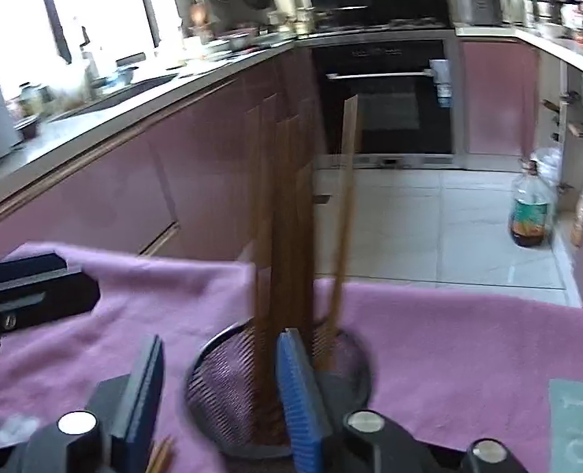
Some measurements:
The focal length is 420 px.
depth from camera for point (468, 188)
Around 202.0 cm
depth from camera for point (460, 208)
Around 187.0 cm
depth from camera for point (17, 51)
Around 127.9 cm
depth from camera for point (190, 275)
Around 40.1 cm
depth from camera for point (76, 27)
Around 118.8 cm
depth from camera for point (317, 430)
Around 7.7 cm
